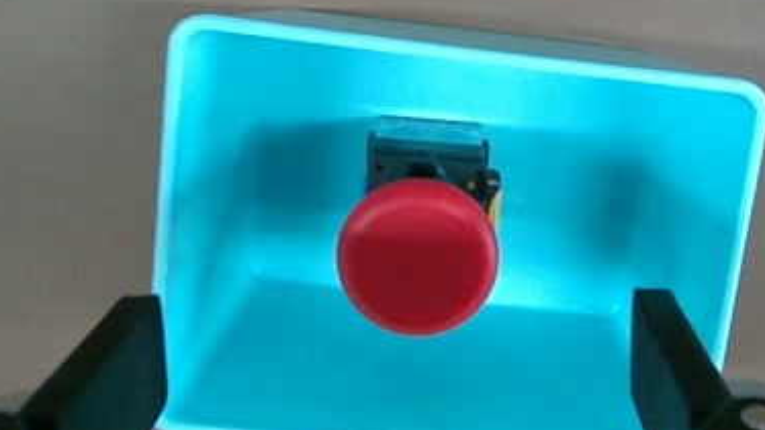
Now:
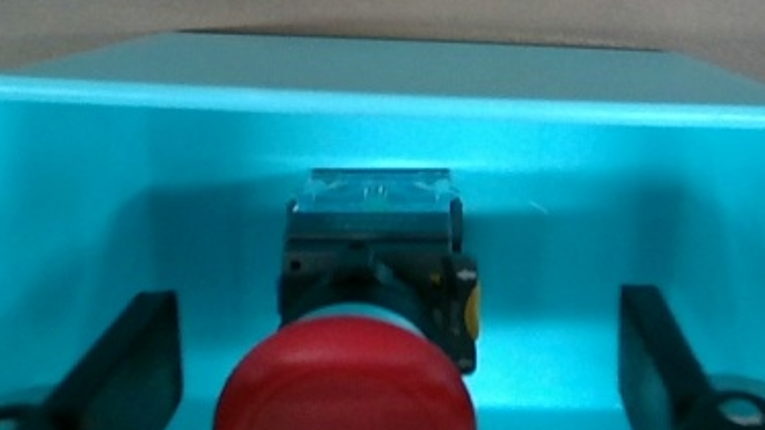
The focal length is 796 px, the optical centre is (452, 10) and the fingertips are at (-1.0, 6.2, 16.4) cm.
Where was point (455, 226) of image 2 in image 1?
[485, 153]
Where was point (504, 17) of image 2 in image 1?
[527, 17]
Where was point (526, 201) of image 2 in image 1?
[531, 152]
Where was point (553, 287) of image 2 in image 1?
[545, 219]
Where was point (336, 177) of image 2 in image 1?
[399, 121]
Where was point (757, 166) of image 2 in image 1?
[683, 124]
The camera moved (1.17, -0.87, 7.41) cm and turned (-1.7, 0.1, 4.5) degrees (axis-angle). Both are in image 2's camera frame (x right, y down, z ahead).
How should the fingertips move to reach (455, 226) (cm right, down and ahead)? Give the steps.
In image 1: (485, 153)
Lens distortion: small
Without the rotation = (485, 153) rotated by (1.7, -0.1, -4.5) degrees = (494, 126)
Parallax in y = 126 - 226 = -100 px
Pixels from centre = 126 - 10 = 116 px
Depth = (focal length * move down - pixels from centre * move ahead) / parallax = (796 * (-0.87) - 116 * 7.41) / (-100) = (-692.52 - 859.56) / (-100) = -1552.08 / (-100) = 15.5 cm
Right of the camera = (x - centre x) * depth / focal length = (455 - 452) * 15.5 / 796 = 0.1 cm
Down from the camera = (y - centre y) * depth / focal length = (226 - 10) * 15.5 / 796 = 4.2 cm
Offset = (right, down, depth) - fingertips = (0.1, 4.2, 15.5) - (-1.0, 6.2, 16.4) = (1.1, -2.0, -0.9) cm
Would the fingertips close on that exact spot? no
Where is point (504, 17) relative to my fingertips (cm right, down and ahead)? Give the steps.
In image 1: (527, 17)
Lens distortion: small
Without the rotation = (527, 17) rotated by (1.7, -0.1, -4.5) degrees = (525, -12)
Parallax in y = -12 - 17 = -29 px
Pixels from centre = -12 - 10 = -22 px
Depth = (focal length * move down - pixels from centre * move ahead) / parallax = (796 * (-0.87) - (-22) * 7.41) / (-29) = (-692.52 - (-163.02)) / (-29) = -529.5 / (-29) = 18.3 cm
Right of the camera = (x - centre x) * depth / focal length = (504 - 452) * 18.3 / 796 = 1.2 cm
Down from the camera = (y - centre y) * depth / focal length = (17 - 10) * 18.3 / 796 = 0.2 cm
Offset = (right, down, depth) - fingertips = (1.2, 0.2, 18.3) - (-1.0, 6.2, 16.4) = (2.2, -6.0, 1.9) cm
Would the fingertips close on that exact spot? no
